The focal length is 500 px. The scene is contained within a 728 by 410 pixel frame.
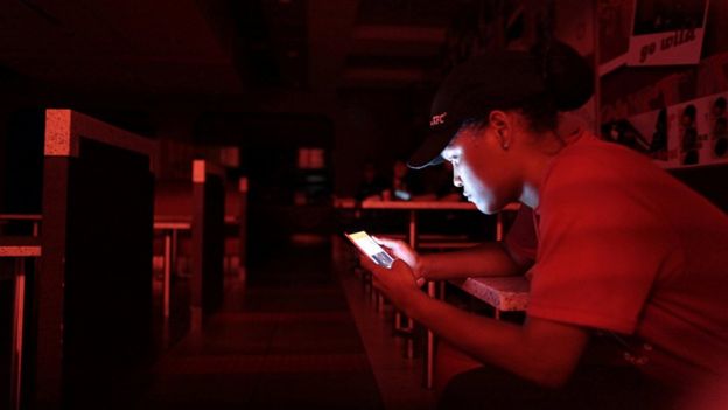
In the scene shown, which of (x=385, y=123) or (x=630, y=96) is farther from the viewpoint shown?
(x=385, y=123)

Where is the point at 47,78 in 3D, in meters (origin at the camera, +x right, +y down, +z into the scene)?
(-4.40, -1.75, 6.88)

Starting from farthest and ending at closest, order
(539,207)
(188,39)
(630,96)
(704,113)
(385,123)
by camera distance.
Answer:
(385,123) → (188,39) → (630,96) → (704,113) → (539,207)

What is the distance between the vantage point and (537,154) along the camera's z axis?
31.2 inches

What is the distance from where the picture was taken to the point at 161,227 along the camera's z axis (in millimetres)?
3285

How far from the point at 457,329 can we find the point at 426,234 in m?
3.07

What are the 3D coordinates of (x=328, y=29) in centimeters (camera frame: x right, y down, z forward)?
(-41, -203, 575)

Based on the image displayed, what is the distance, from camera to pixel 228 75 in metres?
6.79

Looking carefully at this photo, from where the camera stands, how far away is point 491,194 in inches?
32.4

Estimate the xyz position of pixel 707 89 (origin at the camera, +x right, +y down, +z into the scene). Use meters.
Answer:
(1.26, -0.42, 1.81)

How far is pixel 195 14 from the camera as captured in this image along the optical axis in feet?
15.0

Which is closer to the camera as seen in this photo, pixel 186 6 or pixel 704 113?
pixel 704 113

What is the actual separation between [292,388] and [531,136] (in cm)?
172

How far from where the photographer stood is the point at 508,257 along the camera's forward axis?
112 centimetres

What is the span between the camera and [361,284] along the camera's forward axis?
5.02 metres

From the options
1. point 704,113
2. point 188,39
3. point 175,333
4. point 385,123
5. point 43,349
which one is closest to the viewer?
point 43,349

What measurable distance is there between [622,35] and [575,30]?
596 millimetres

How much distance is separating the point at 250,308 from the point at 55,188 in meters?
2.54

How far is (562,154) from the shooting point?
709mm

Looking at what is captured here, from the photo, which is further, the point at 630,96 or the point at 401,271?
the point at 630,96

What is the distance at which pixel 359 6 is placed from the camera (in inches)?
227

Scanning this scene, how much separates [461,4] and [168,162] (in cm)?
555

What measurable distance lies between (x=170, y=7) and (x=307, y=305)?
291cm
